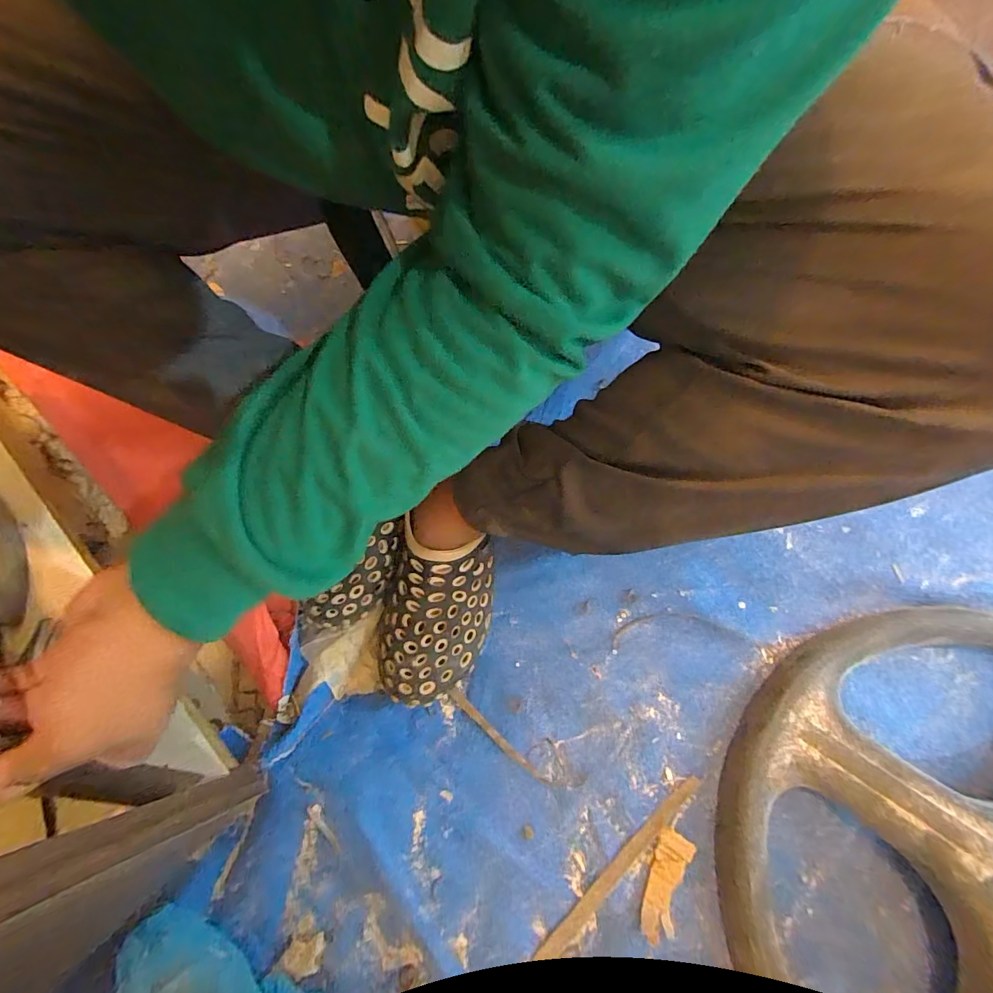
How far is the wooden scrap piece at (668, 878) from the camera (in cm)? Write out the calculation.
Edges: (680, 833), (649, 942)
Actual size ≈ 9.9 cm
Size in pixels = sqrt((680 - 649)^2 + (942 - 833)^2) = 113 px
Focal length ≈ 470 px
Depth = focal length * actual size / size in pixels = 470 * 9.9 / 113 = 41.2 cm
